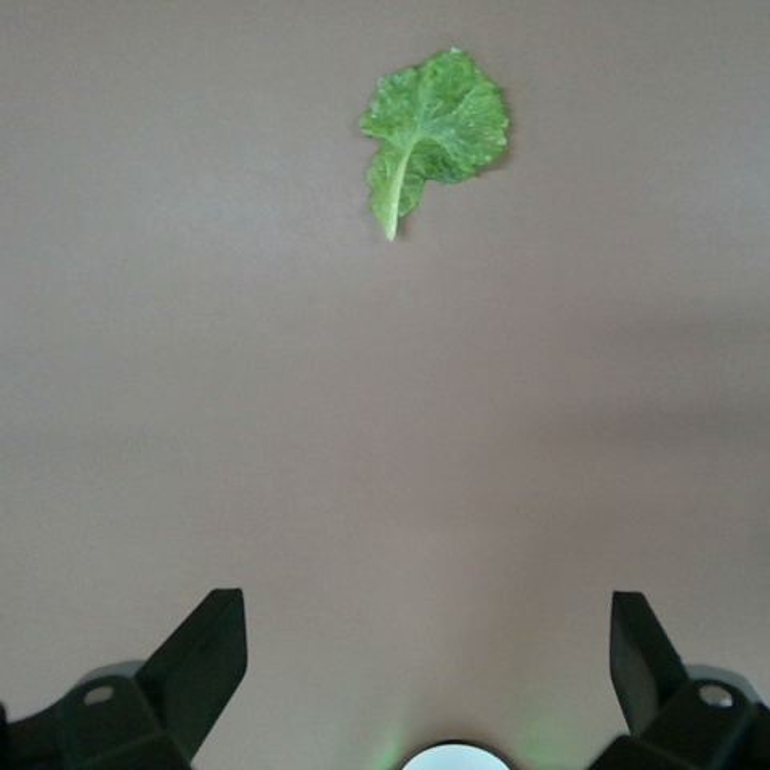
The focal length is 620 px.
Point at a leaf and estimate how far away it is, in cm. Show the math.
Location: (435, 113)
Endpoints: (368, 173), (488, 79)
Size in the image = sqrt((488 - 368)^2 + (173 - 79)^2) = 152 px
Real size: about 13.5 cm
Depth = focal length * real size / size in the image = 620 * 13.5 / 152 = 55.1 cm
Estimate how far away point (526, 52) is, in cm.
55.2
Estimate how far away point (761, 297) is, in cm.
59.2
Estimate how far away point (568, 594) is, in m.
0.666
